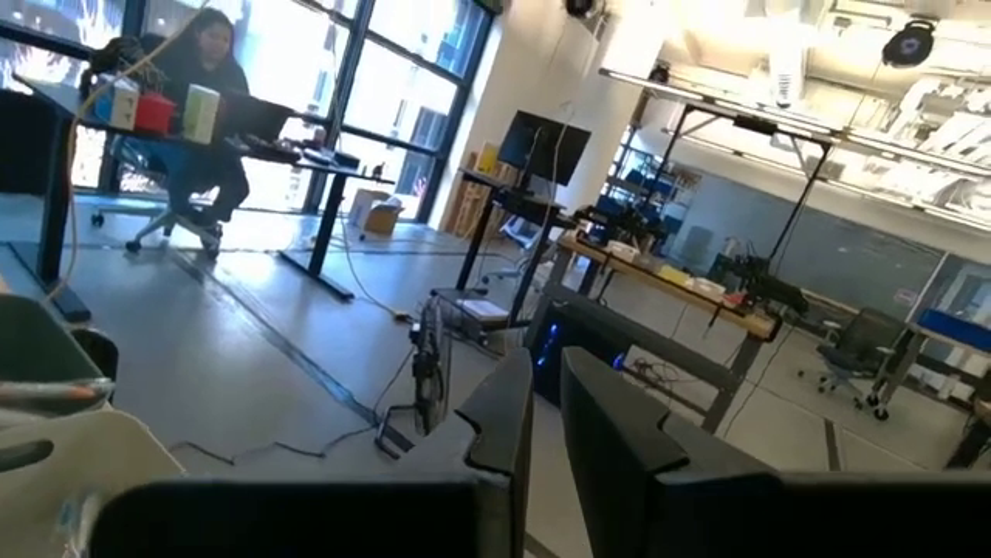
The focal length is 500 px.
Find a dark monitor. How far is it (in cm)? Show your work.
Position in the image: (528, 149)
Edge pixels: (504, 138), (575, 168)
Size in pixels = √((575 - 504)² + (168 - 138)²) = 77 px
Actual size ≈ 51.3 cm
Depth = focal length · actual size / size in pixels = 500 · 51.3 / 77 = 333.1 cm
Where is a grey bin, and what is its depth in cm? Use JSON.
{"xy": [42, 357], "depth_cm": 42.9}
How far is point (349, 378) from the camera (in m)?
2.276
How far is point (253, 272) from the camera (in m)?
3.005
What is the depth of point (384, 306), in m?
3.196
